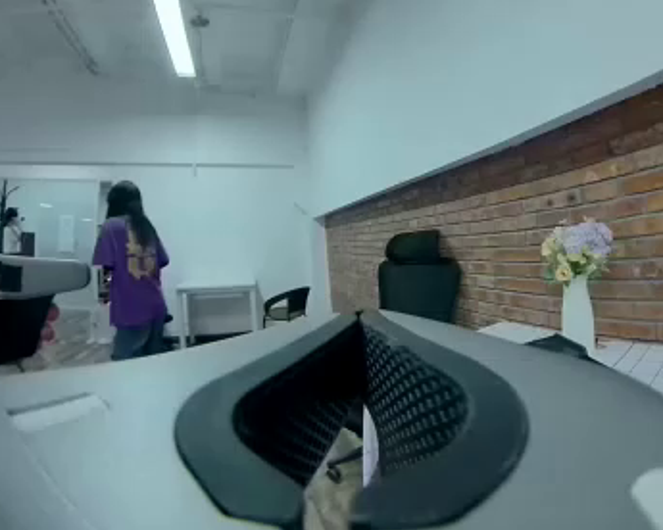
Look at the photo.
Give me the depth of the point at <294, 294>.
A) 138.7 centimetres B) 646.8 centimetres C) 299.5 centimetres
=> C
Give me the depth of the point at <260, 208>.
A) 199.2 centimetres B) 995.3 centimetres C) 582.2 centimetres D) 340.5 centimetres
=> D
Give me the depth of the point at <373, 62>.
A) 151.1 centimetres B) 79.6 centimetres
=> A
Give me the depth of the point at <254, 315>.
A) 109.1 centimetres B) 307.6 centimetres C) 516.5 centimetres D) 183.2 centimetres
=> B
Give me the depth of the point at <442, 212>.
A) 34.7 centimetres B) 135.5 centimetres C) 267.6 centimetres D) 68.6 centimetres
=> B
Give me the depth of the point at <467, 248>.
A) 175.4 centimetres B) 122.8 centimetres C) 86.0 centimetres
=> B
